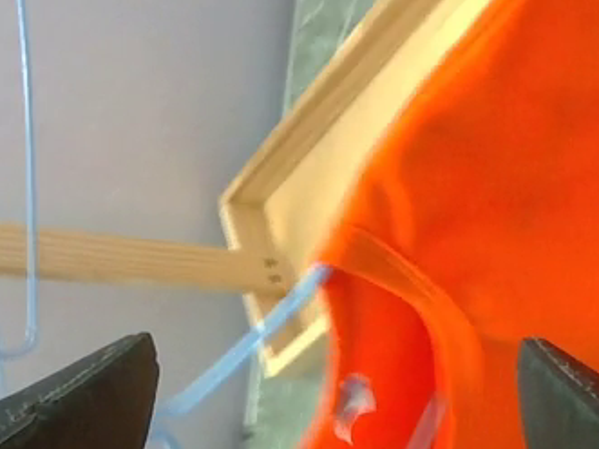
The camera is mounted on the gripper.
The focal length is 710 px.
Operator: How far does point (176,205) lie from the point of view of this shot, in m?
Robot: 0.841 metres
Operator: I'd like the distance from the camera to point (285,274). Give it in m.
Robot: 0.803 metres
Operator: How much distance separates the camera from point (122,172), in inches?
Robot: 31.5 inches
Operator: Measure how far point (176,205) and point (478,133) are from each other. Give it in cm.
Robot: 63.0 centimetres
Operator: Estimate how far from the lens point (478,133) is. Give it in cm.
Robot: 24.4 centimetres
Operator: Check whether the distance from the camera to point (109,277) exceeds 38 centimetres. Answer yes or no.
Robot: yes
